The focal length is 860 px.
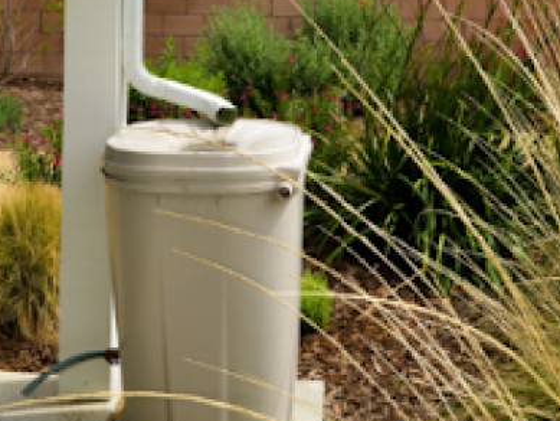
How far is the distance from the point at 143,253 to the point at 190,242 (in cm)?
13

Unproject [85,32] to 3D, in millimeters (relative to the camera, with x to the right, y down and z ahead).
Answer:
(-567, -519, 2469)

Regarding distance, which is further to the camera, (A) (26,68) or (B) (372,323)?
(A) (26,68)

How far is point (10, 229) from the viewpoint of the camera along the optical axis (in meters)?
3.51

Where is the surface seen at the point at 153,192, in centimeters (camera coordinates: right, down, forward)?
(-31, -4, 210)

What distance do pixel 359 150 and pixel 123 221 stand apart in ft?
5.70

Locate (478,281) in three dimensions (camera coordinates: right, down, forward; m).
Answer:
(0.75, 0.27, 3.32)

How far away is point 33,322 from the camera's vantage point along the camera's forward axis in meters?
3.49

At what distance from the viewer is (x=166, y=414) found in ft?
7.49

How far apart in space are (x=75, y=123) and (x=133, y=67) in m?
0.24

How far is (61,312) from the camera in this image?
2653 mm

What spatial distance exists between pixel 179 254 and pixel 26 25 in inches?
256

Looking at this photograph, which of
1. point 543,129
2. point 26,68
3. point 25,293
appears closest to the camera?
point 25,293

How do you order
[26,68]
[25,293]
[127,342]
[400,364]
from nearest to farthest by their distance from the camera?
[127,342] → [400,364] → [25,293] → [26,68]

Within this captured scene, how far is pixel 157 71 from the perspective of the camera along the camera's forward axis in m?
4.62

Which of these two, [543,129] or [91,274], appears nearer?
[91,274]

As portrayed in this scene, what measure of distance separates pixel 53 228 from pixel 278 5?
473 cm

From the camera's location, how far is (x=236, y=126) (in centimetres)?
237

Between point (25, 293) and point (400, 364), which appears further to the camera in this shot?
point (25, 293)

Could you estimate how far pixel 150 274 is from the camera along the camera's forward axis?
2.17 metres

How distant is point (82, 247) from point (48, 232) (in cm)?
94

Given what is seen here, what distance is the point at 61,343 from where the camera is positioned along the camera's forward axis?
2656 mm

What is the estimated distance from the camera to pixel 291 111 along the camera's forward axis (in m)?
4.84
